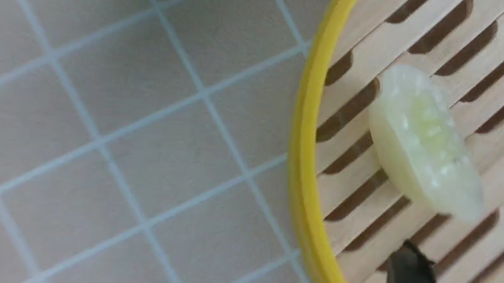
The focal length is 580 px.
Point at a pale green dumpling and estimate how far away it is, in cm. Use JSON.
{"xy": [429, 168], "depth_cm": 19.3}
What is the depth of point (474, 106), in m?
0.217
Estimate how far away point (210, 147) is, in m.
0.243
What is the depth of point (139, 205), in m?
0.240
